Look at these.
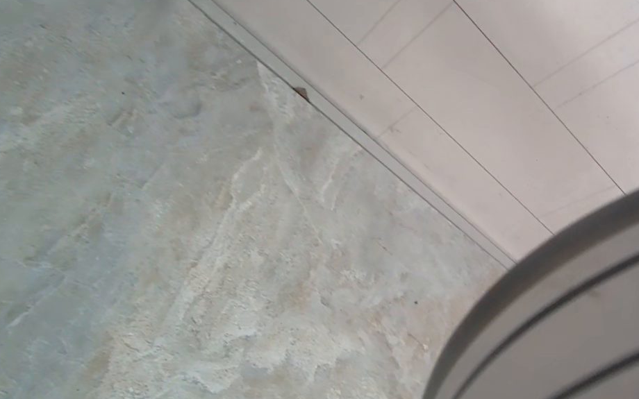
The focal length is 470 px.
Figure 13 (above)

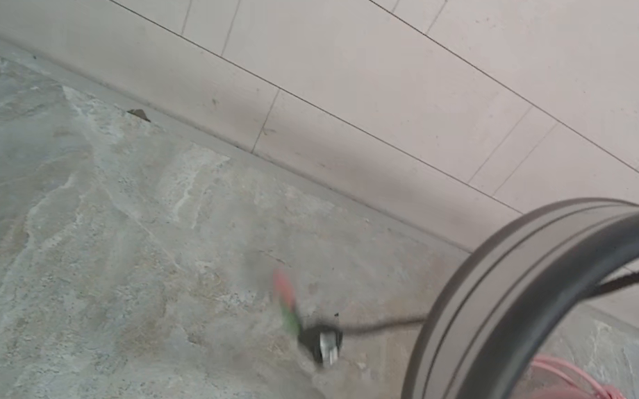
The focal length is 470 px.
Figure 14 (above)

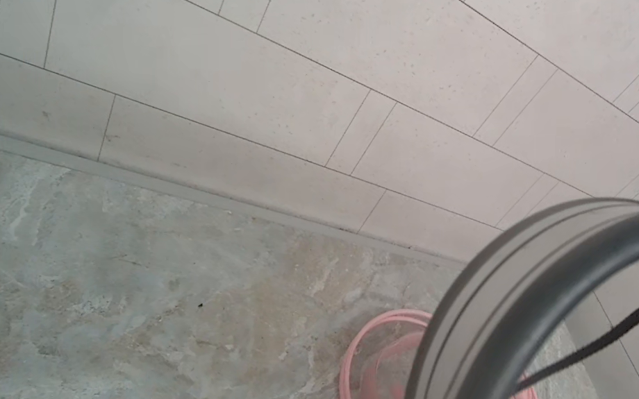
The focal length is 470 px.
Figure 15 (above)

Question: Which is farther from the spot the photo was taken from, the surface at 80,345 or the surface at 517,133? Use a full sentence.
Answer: Ranking the surface at 80,345 and the surface at 517,133 by depth, the farther comes out as the surface at 517,133.

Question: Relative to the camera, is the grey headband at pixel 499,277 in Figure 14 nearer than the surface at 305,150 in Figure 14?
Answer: yes

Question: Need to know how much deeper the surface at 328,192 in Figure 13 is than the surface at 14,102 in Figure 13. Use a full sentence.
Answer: The additional distance from the camera to the surface at 328,192 in Figure 13, beyond the surface at 14,102 in Figure 13, is 4.6 inches.

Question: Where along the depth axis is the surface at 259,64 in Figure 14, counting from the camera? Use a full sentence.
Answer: The estimated depth of the surface at 259,64 in Figure 14 from the camera is 19.3 inches.

